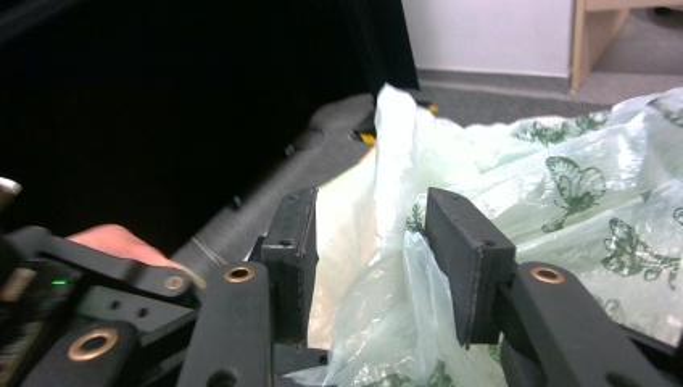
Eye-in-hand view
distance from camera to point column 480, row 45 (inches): 61.1
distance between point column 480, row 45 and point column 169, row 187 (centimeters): 143.2
